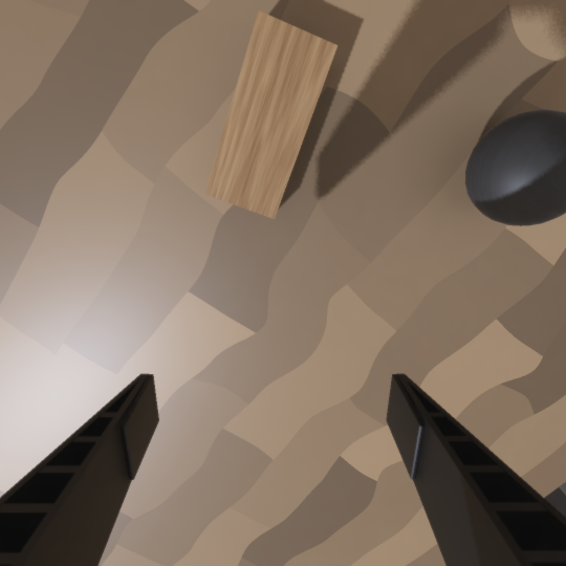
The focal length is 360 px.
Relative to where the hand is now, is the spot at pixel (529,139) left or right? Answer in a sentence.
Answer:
Compared with the jaws, the spot at pixel (529,139) is off to the right.
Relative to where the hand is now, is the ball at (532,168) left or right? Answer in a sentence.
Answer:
Compared with the jaws, the ball at (532,168) is off to the right.
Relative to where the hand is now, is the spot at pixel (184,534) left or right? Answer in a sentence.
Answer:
Compared with the jaws, the spot at pixel (184,534) is off to the left.
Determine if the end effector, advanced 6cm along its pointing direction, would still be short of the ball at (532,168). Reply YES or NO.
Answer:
NO
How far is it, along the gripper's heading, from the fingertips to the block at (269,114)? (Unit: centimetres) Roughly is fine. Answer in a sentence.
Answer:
Ignoring sideways offset, the block at (269,114) is ahead of the fingertips along the approach axis by 6cm.
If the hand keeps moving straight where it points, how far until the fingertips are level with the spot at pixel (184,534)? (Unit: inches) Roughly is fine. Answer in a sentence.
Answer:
Measured along the approach axis, the fingertips are short of the spot at pixel (184,534) by 3in.
